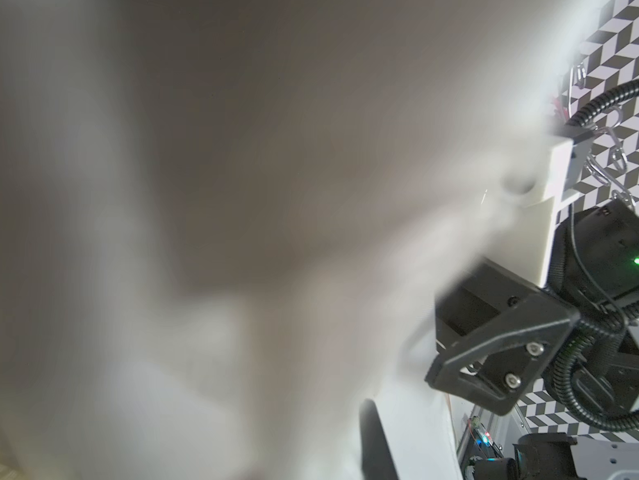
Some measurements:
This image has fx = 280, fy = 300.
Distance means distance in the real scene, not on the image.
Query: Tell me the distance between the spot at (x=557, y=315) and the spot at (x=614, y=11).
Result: 645 millimeters
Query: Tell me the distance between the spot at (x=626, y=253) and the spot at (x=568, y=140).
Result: 96 millimeters
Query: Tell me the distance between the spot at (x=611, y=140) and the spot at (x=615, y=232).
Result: 480 millimeters
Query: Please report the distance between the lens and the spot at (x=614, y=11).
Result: 457 millimeters
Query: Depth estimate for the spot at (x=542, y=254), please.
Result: 151 millimeters
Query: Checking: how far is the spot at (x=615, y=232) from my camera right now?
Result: 170 millimeters
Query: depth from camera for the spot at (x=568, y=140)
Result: 133 millimeters
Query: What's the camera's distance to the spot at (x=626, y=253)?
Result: 166 millimeters
